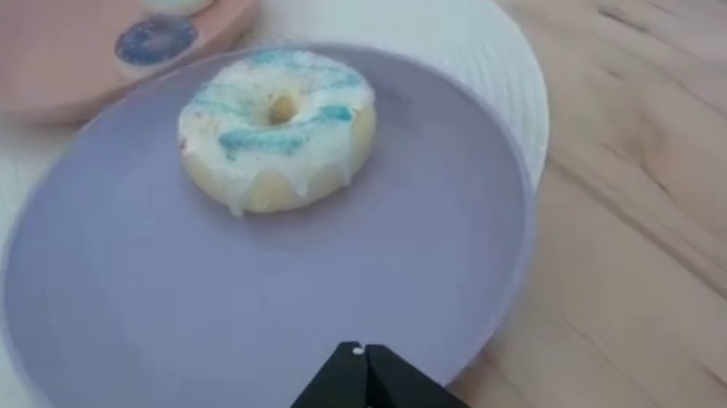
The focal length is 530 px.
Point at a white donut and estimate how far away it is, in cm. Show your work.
Pixel: (286, 92)
Opposite edges: (180, 138), (374, 123)
Size in pixels = √((374 − 180)² + (138 − 123)²) = 195 px
True size ≈ 7.8 cm
Depth = focal length × true size ÷ size in pixels = 530 × 7.8 ÷ 195 = 21.2 cm
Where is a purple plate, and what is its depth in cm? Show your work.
Pixel: (182, 307)
Opposite edges: (9, 341), (517, 148)
Size in pixels = √((517 − 9)² + (341 − 148)²) = 543 px
True size ≈ 19.3 cm
Depth = focal length × true size ÷ size in pixels = 530 × 19.3 ÷ 543 = 18.8 cm
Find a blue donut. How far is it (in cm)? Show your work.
Pixel: (159, 38)
Opposite edges: (118, 56), (193, 24)
Size in pixels = √((193 − 118)² + (56 − 24)²) = 82 px
True size ≈ 4.4 cm
Depth = focal length × true size ÷ size in pixels = 530 × 4.4 ÷ 82 = 28.4 cm
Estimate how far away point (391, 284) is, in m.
0.191
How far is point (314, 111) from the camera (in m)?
0.209
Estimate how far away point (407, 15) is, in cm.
29.4
